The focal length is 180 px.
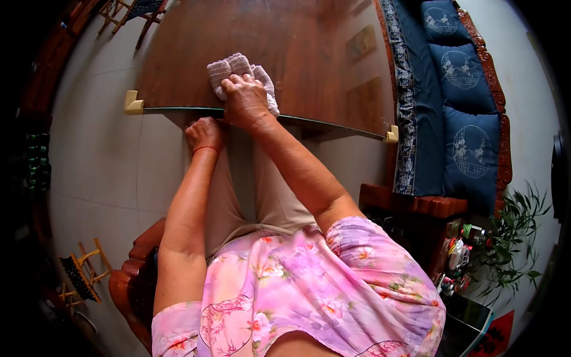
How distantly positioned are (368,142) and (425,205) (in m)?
0.557

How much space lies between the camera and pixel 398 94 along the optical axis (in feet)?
2.556

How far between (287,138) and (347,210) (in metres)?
0.158

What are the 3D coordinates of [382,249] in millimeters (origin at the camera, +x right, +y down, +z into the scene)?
(123, 95, 204)

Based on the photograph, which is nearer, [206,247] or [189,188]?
[189,188]

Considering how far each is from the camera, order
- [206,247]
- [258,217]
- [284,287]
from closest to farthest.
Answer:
[284,287] → [206,247] → [258,217]

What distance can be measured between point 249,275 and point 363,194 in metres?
1.008

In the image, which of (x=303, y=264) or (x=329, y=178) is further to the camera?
(x=329, y=178)

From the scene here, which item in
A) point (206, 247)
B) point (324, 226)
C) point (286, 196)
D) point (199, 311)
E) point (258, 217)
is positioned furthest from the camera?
point (258, 217)

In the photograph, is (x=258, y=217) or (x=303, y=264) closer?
(x=303, y=264)

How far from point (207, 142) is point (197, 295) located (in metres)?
0.288

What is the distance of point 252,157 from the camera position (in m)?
0.467

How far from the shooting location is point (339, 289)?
19.3 centimetres

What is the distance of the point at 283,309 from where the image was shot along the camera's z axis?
0.618ft

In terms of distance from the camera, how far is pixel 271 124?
305 mm

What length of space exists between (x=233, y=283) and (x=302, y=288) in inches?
4.17

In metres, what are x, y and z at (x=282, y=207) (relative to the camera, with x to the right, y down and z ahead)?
(-0.014, 0.076, 0.442)

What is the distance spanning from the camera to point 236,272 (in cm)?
25.3

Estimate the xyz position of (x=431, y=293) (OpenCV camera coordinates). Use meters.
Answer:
(0.166, 0.135, 0.128)

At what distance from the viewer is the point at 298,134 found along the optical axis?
0.959 meters

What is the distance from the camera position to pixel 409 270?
164 millimetres

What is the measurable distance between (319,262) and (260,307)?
0.391ft

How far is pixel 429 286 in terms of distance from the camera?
0.138m
